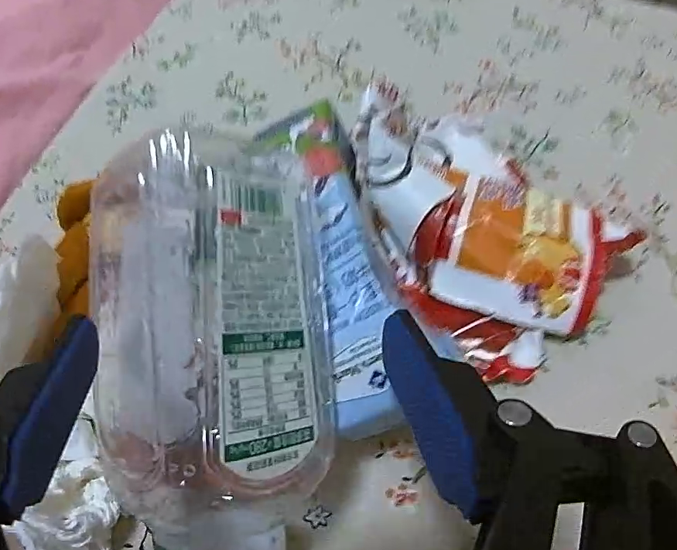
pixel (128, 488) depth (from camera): 0.102 m
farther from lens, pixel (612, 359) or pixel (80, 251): pixel (80, 251)
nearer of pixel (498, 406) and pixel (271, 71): pixel (498, 406)
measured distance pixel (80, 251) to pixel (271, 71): 0.171 m
